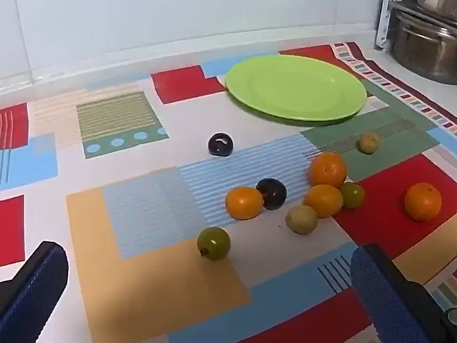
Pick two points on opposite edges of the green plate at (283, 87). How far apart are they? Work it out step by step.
True size ≈ 22.0 cm
Edges: (225, 77), (366, 98)
Apparent size = √((366 - 225)² + (98 - 77)²) = 143 px
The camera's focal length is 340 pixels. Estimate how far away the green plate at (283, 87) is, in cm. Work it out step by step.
Distance from the camera = focal length × true size / apparent size = 340 × 22.0 / 143 = 52.3 cm
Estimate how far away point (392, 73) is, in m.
0.610
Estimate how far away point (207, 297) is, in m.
0.252
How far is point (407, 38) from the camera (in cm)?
59.7
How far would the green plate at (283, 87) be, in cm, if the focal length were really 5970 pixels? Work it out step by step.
Distance from the camera = focal length × true size / apparent size = 5970 × 22.0 / 143 = 918.5 cm
